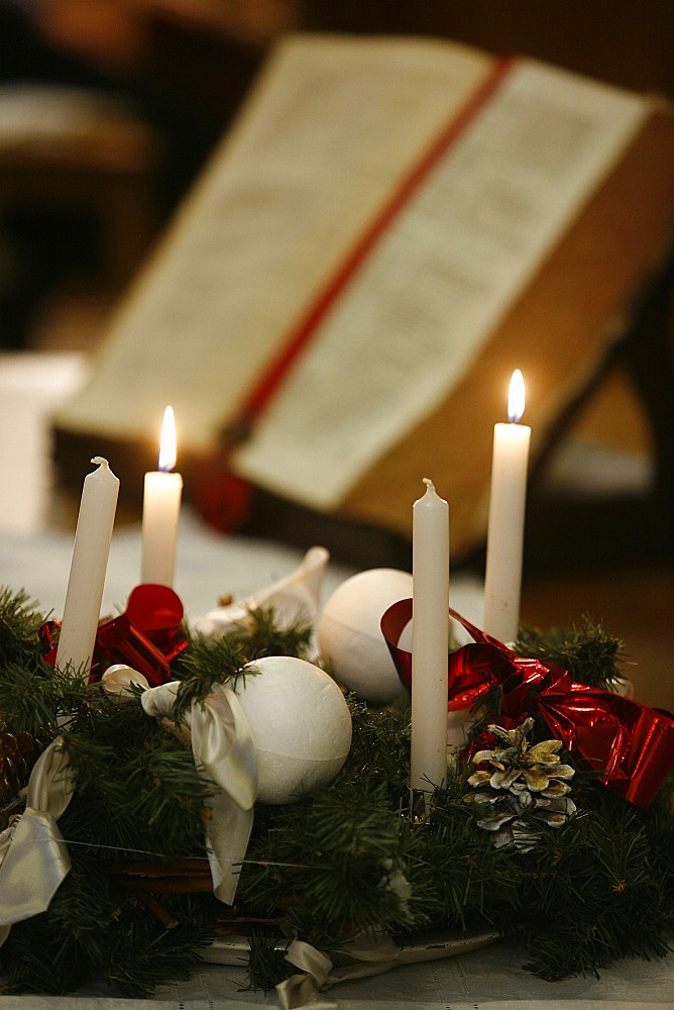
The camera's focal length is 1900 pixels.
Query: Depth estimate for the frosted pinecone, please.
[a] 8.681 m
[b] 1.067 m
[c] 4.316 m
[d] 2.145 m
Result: [b]
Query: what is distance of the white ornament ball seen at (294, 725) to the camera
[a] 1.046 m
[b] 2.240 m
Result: [a]
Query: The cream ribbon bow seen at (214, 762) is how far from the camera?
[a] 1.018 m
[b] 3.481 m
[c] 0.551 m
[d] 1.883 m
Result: [a]
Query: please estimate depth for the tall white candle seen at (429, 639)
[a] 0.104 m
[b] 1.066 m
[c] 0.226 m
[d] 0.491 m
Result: [b]
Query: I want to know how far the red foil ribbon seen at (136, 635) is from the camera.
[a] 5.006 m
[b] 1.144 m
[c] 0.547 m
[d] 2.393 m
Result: [b]
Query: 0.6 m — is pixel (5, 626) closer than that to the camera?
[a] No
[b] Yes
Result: [a]
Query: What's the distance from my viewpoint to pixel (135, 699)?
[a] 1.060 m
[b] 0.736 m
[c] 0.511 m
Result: [a]
